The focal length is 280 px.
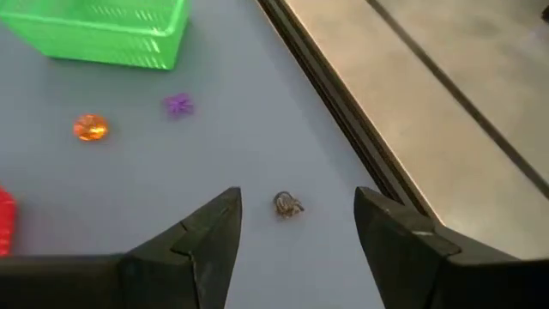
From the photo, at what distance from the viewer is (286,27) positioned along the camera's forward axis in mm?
326

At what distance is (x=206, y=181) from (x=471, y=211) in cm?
130.6

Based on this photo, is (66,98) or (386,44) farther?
(386,44)

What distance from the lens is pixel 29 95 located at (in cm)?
26.0

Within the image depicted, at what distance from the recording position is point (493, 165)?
1.270 metres

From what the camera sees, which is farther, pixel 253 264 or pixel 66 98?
pixel 66 98

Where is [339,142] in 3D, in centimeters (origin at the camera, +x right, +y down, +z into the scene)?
(6.4, -1.1, 26.9)

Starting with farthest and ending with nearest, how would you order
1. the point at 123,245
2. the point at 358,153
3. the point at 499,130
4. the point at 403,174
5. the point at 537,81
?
the point at 537,81 → the point at 499,130 → the point at 358,153 → the point at 403,174 → the point at 123,245

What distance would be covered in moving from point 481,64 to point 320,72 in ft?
5.687

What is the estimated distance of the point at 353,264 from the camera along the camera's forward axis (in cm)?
21.8

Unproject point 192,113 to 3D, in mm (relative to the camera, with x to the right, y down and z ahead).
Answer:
(-77, -38, 268)

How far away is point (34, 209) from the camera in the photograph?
0.215 meters

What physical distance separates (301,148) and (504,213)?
4.412 ft

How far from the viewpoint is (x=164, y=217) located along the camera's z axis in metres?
0.221

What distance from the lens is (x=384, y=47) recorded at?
1560 millimetres

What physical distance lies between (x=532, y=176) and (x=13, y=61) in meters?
1.757

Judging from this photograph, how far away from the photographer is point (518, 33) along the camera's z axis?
1703mm

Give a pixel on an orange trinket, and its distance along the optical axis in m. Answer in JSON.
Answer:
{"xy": [90, 128], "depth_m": 0.242}
